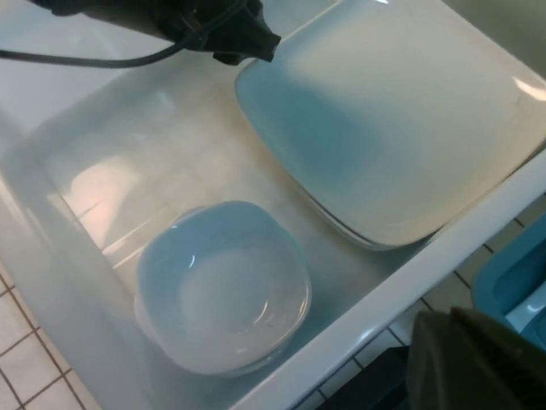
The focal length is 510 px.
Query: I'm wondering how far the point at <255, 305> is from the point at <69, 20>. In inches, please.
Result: roughly 12.1 in
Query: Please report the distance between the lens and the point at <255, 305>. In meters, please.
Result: roughly 0.403 m
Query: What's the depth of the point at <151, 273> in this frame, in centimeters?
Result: roughly 39.6 cm
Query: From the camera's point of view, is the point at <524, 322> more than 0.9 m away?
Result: no
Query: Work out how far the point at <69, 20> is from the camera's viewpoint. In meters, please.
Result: roughly 0.471 m
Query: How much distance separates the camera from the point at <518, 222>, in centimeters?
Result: roughly 46.1 cm
